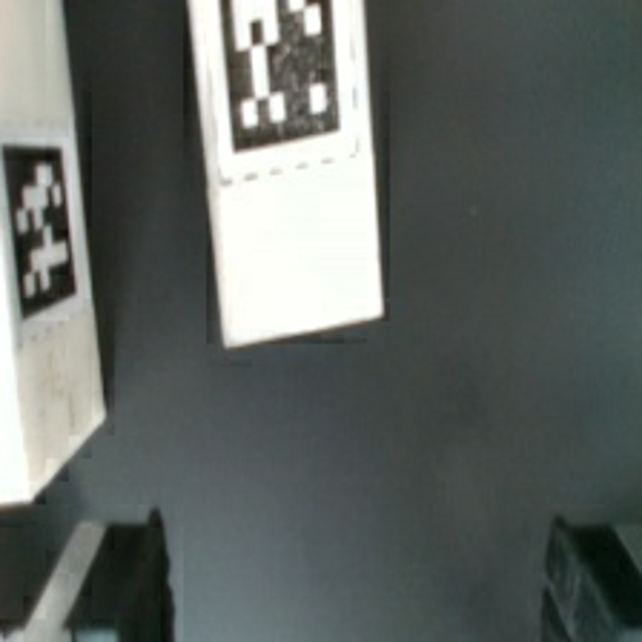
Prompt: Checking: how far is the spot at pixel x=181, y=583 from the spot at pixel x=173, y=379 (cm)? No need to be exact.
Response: about 3 cm

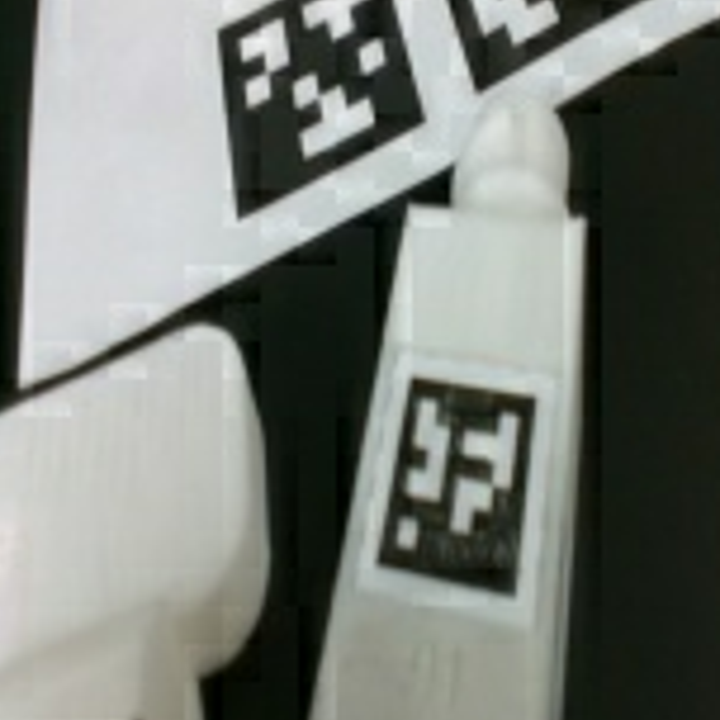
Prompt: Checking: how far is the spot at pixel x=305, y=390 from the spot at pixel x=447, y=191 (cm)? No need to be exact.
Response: about 4 cm

